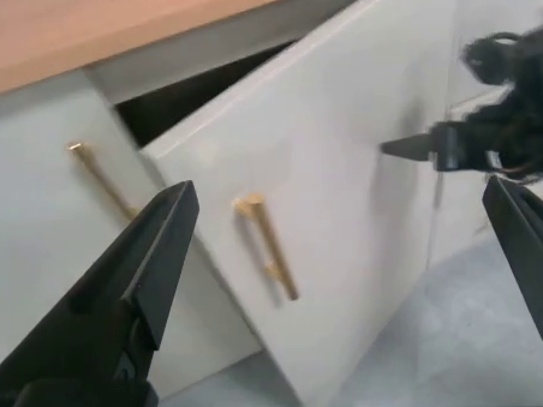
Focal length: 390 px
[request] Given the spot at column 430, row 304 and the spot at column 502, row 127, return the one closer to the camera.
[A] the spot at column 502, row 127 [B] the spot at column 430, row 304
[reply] [A] the spot at column 502, row 127
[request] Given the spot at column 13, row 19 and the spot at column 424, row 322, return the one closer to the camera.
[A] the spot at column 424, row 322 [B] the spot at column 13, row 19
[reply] [B] the spot at column 13, row 19
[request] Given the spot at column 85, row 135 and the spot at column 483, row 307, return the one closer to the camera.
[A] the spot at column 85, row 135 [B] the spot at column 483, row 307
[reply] [A] the spot at column 85, row 135
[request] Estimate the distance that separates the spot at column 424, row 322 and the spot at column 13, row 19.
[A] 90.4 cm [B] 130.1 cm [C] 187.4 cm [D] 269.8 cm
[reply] [A] 90.4 cm
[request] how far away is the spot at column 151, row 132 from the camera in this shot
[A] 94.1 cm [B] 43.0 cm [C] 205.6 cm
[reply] [B] 43.0 cm
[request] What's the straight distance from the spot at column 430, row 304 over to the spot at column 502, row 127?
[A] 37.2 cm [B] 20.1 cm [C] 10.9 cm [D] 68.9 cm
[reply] [D] 68.9 cm
